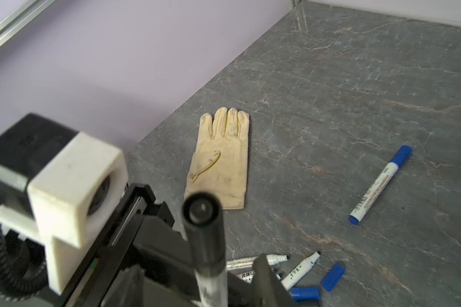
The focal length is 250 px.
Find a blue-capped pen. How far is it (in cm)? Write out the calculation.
Location: (381, 186)
Endpoints: (351, 222), (409, 146)
Size in pixels = sqrt((409 - 351)^2 + (222 - 146)^2) = 96 px
Real size: about 13.9 cm
Distance from the camera = focal length * real size / size in pixels = 250 * 13.9 / 96 = 36.2 cm
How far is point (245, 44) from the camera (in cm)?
77.1
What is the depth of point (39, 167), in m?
0.089
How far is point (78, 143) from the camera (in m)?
0.099
